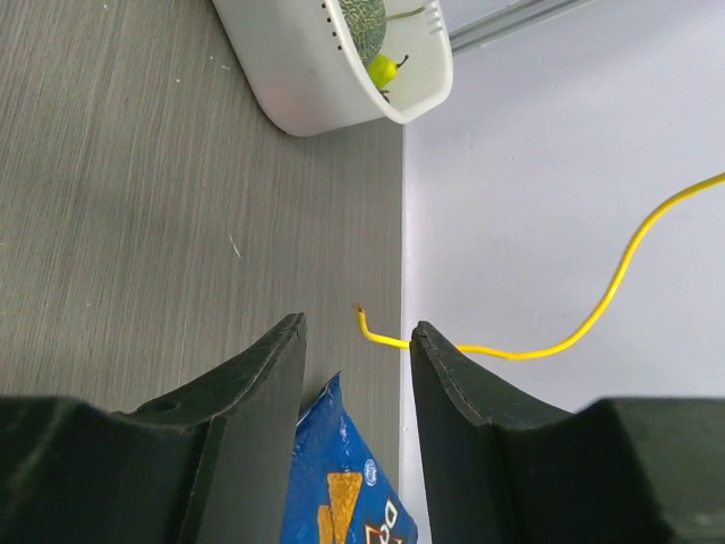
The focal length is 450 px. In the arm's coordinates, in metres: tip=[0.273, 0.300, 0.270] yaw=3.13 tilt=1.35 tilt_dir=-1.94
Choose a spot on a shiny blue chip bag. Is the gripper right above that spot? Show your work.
Shiny blue chip bag: at (343, 501)
Going straight down, the gripper lands at: (27, 357)
Offset right in the picture ≈ 0.308 m
Offset up in the picture ≈ -0.129 m
Picture right, in the arm's axes = (cos(yaw), sin(yaw)) = (cos(3.13), sin(3.13)) = (-1.000, 0.012)
Picture up, in the arm's axes = (-sin(yaw), cos(yaw)) = (-0.012, -1.000)
Move = offset right × picture right + offset up × picture up = 0.308 × (-1.000, 0.012) + (-0.129) × (-0.012, -1.000) = (-0.306, 0.133) m
Target = tip + move = (0.273, 0.300) + (-0.306, 0.133) = (-0.033, 0.433) m
Length of the move = √((-0.306)² + 0.133²) = 0.334 m
Lined up (within 0.02 m)? 0.334 ≥ 0.02, so no
